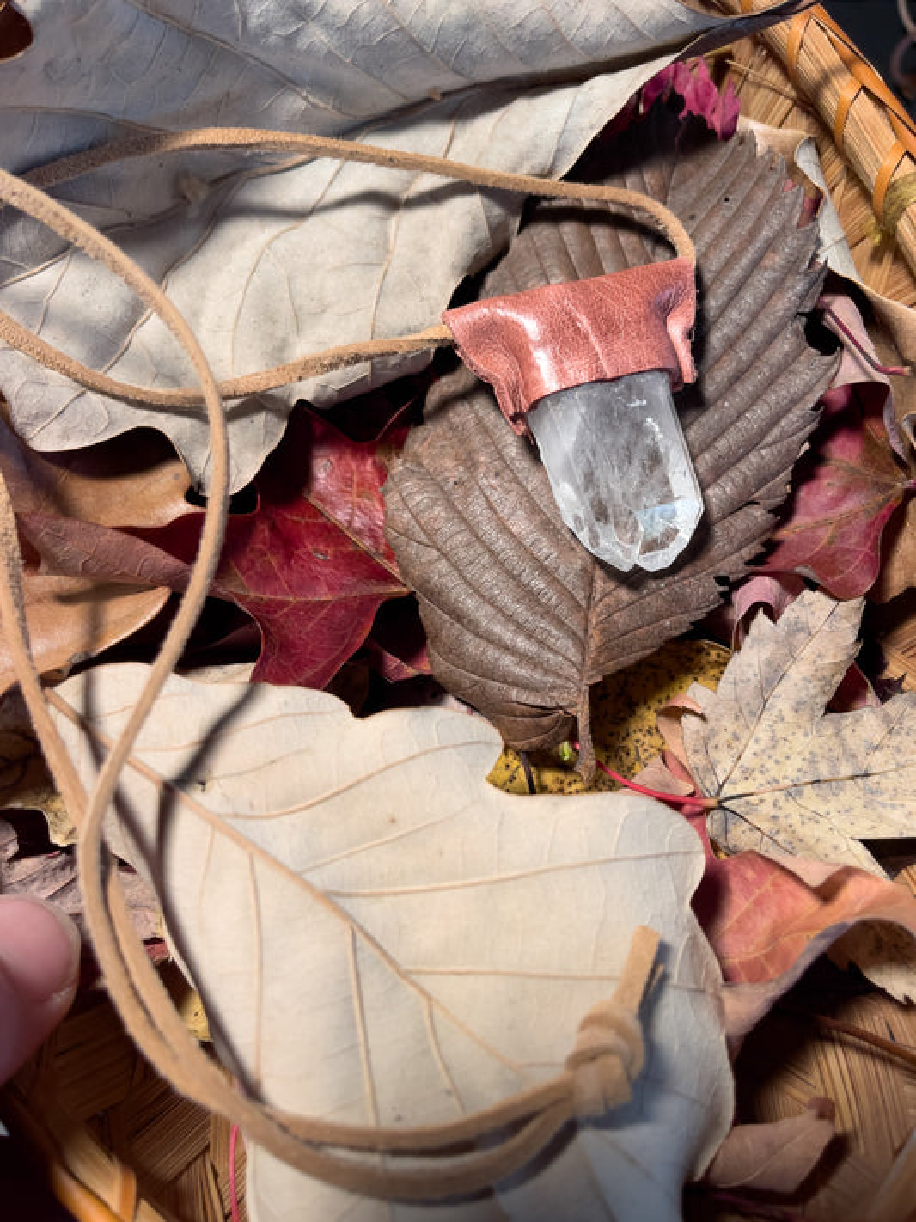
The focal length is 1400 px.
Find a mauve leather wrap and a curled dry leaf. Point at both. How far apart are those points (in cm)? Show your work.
Mauve leather wrap: at (580, 334), depth ≈ 20.2 cm
Curled dry leaf: at (731, 427), depth ≈ 21.8 cm
Offset in the image plane ≈ 2.7 cm
Depth offset = 21.8 - 20.2 = 1.6 cm
Total distance = sqrt(offset in the image plane^2 + depth offset^2) = sqrt(2.7^2 + 1.6^2) = 3.1 cm
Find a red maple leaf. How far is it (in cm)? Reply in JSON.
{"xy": [270, 554], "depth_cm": 21.8}
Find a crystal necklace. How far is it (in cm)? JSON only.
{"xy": [602, 399], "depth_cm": 20.5}
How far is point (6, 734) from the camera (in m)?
0.22
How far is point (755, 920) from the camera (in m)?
0.20
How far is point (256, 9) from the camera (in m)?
0.20
